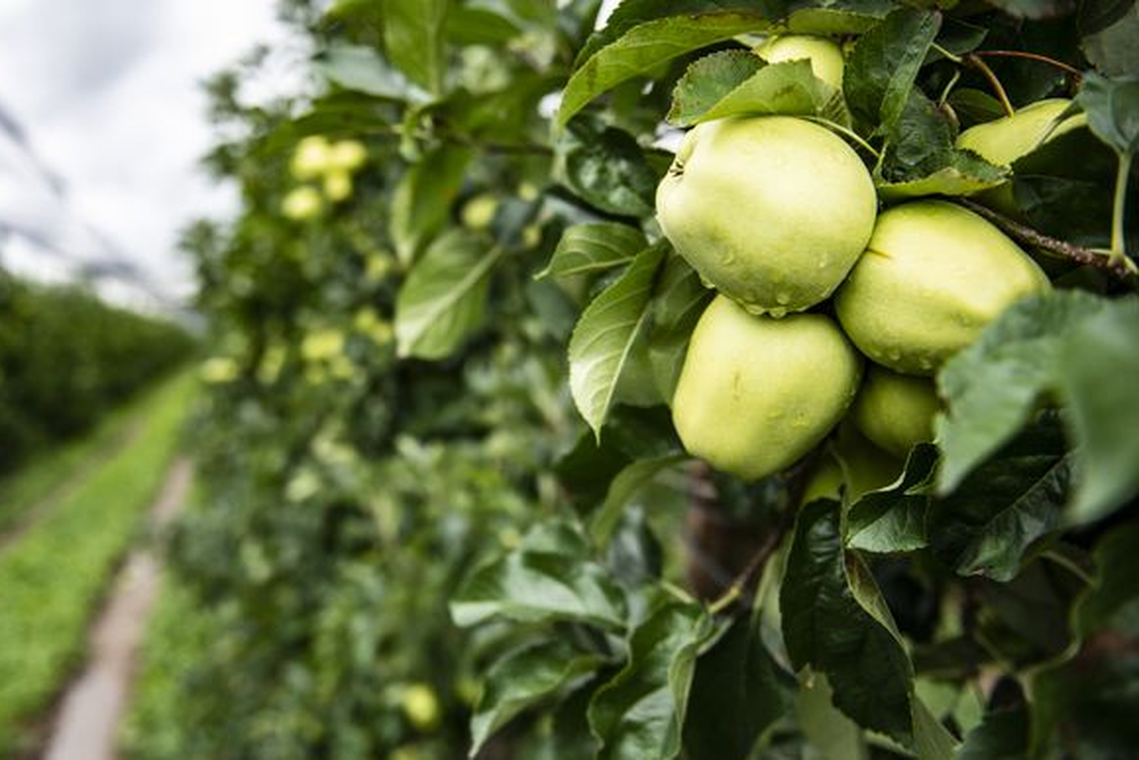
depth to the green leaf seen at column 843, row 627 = 39 cm
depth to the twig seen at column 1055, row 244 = 31 cm
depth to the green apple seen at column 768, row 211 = 32 cm
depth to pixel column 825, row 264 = 32 cm
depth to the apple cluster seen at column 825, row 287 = 33 cm
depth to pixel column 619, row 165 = 46 cm
